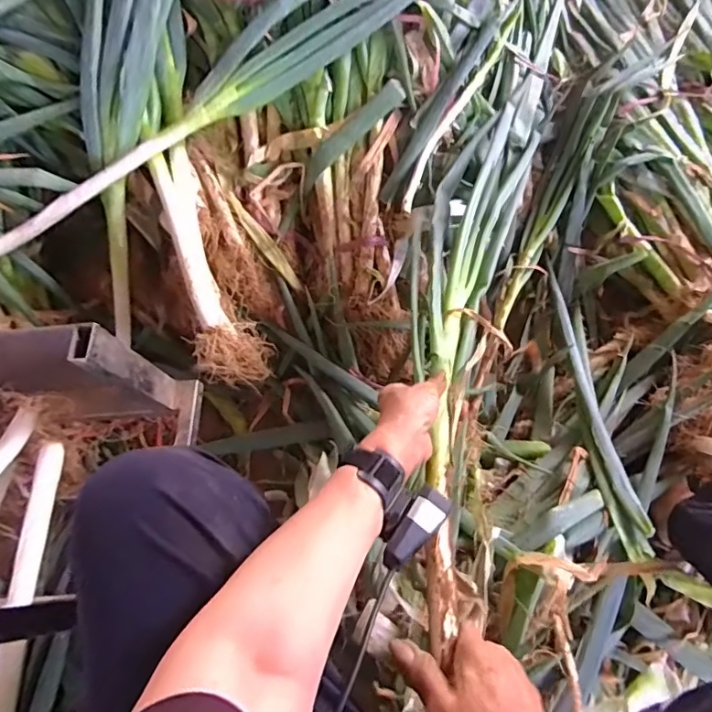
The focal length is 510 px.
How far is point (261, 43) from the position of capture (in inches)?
30.20

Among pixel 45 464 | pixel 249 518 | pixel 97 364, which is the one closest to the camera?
pixel 249 518

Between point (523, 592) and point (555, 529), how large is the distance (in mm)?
82

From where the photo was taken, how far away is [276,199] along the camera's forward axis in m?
0.837

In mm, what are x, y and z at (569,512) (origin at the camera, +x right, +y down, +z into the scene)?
(257, 188, 581)

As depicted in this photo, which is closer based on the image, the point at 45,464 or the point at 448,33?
the point at 45,464

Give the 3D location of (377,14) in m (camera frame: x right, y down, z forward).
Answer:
(0.038, -0.535, 0.792)

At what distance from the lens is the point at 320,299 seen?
83.1 centimetres

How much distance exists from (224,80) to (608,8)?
2.584 feet

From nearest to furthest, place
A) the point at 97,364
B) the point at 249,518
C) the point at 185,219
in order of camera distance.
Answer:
the point at 249,518, the point at 97,364, the point at 185,219

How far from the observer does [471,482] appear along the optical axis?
0.627 metres

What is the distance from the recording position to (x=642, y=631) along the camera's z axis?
2.030ft

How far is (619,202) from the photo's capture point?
80.1 cm

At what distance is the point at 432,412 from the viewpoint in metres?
0.478

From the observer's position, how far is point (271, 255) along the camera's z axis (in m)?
0.813

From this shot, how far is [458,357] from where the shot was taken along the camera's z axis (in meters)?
0.589

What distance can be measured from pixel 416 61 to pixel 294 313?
445 millimetres

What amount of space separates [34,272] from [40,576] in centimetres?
43.6

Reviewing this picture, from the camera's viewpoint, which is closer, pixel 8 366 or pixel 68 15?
pixel 8 366

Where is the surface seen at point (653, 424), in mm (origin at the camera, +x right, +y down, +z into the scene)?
(415, 95, 659)

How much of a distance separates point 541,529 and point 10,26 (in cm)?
93.9

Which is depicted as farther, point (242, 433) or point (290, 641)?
point (242, 433)

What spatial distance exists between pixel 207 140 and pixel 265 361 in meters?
0.357
